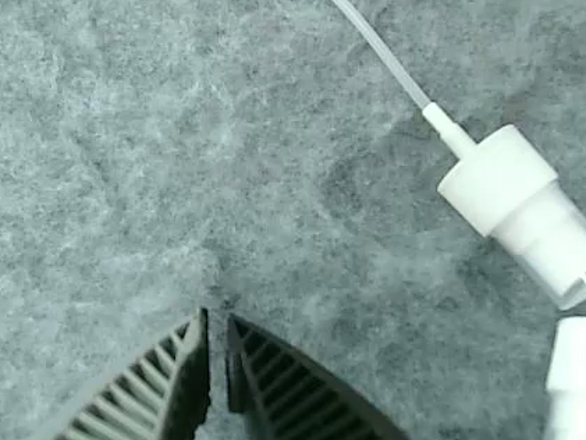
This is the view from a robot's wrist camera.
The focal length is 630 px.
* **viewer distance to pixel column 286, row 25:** 0.17 m.
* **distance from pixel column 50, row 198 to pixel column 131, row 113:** 0.03 m.
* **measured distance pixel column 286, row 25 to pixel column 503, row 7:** 0.06 m.
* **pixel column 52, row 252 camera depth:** 0.15 m.
